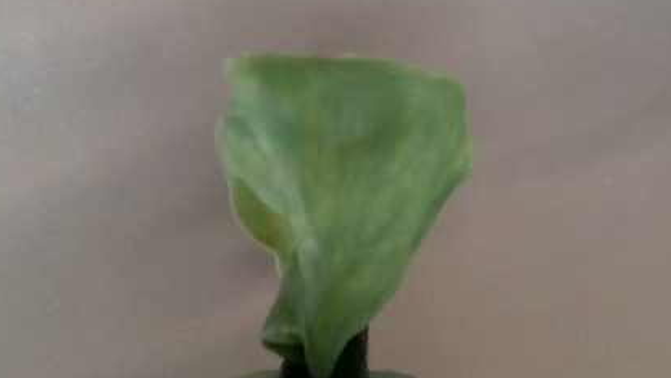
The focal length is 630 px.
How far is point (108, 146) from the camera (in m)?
0.301
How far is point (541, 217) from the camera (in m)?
0.296
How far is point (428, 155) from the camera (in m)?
0.149
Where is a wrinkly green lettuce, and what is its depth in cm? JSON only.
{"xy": [345, 151], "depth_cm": 15.0}
